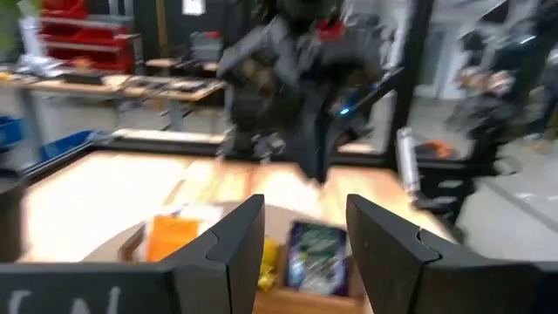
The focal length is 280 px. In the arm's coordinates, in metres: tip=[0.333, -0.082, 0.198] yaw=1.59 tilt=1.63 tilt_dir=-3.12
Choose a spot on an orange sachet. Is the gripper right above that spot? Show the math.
Orange sachet: pixel (173, 234)
Where the gripper would land: below the picture
Error right in the picture ≈ -0.111 m
Error up in the picture ≈ 0.161 m
Picture right, in the arm's axes = (cos(yaw), sin(yaw)) = (cos(1.59), sin(1.59)) = (-0.019, 1.000)
Picture up, in the arm's axes = (-sin(yaw), cos(yaw)) = (-1.000, -0.019)
Move = error right × picture right + error up × picture up = -0.111 × (-0.019, 1.000) + 0.161 × (-1.000, -0.019) = (-0.159, -0.114) m
Goal = tip + move = (0.333, -0.082) + (-0.159, -0.114) = (0.174, -0.196) m
Distance to move = √((-0.159)² + (-0.114)²) = 0.196 m
Lined up (within 0.02 m)? 0.196 ≥ 0.02, so no
